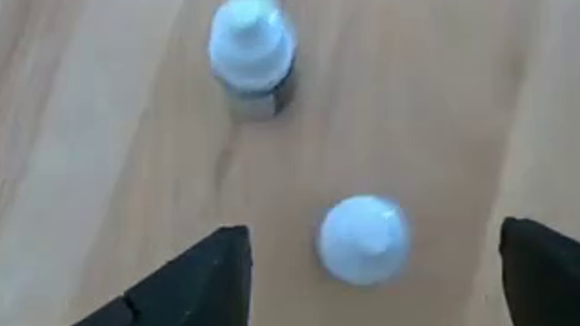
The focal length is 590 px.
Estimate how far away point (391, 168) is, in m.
0.156
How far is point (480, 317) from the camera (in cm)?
15.0
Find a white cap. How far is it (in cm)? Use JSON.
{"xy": [362, 243], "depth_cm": 10.8}
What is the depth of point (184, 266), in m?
0.085
